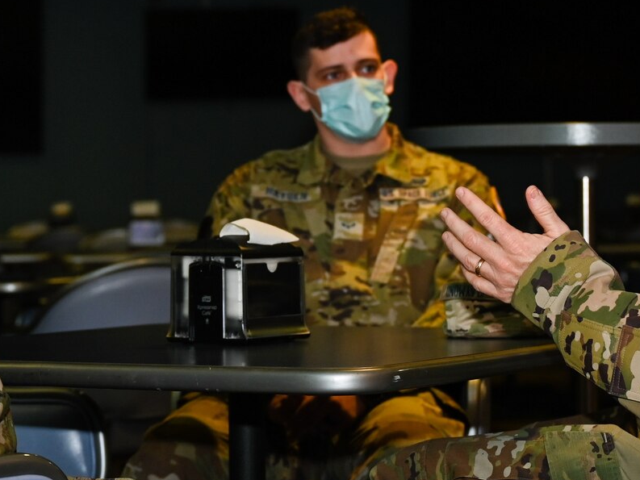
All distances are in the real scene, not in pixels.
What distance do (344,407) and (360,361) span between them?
3.28 ft

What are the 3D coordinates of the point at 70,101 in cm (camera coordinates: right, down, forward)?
(-196, -109, 1121)

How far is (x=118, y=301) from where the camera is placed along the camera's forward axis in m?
2.83

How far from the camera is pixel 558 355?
196 centimetres

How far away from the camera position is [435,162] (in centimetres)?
325

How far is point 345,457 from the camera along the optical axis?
8.62 feet

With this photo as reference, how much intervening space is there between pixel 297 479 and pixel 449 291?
66 cm

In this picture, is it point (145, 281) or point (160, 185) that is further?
point (160, 185)

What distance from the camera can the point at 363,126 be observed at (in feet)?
10.2

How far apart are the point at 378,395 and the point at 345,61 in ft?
2.43

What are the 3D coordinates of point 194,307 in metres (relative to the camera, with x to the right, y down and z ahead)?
(-0.19, 0.10, 2.11)

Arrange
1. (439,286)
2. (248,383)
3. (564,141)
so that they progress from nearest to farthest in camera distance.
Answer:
(248,383), (564,141), (439,286)

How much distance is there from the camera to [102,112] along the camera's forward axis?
37.0 feet

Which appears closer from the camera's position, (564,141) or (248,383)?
(248,383)

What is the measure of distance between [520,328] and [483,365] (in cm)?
38

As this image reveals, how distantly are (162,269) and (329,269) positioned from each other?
1.43 ft

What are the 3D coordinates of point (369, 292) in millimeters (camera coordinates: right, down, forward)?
(104, 111, 3015)

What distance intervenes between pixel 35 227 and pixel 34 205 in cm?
381

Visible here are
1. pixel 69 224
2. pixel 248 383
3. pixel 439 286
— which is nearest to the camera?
pixel 248 383

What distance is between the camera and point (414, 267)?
9.95 feet

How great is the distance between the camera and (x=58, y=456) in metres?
2.46

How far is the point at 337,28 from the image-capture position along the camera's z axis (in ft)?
10.3

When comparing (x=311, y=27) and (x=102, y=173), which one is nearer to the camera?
(x=311, y=27)
